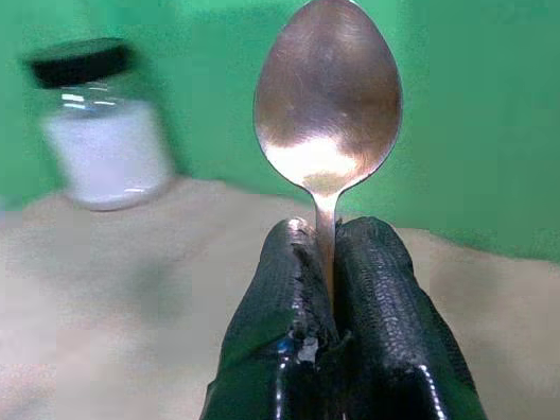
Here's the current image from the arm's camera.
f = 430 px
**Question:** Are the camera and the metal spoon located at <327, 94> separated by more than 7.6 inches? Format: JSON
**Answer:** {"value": false}

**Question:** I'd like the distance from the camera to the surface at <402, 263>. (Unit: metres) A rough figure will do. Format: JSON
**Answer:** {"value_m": 0.08}

